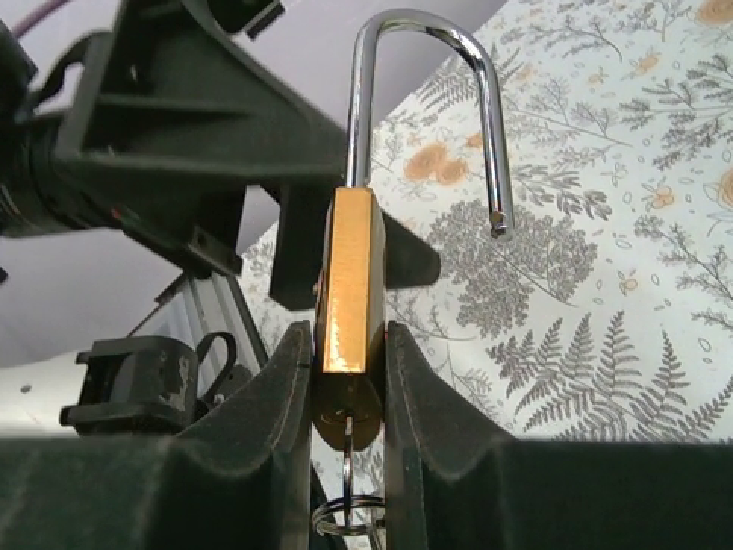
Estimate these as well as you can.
Measured in 3D, the distance from point column 34, row 281 to point column 138, row 411 is 38 centimetres.
From where the picture was taken, point column 523, row 190 is about 47 centimetres away.
The distance from point column 491, row 334 to point column 523, row 190 is 13 centimetres.
Of point column 93, row 299 and point column 138, row 411, nearest the camera position is point column 138, row 411.
Relative to the camera, point column 34, row 281 sits at a depth of 65 centimetres.
Looking at point column 491, row 334 and point column 718, row 228, the camera sits closer to point column 718, row 228.
The camera sees point column 617, row 170 at a depth of 42 centimetres.
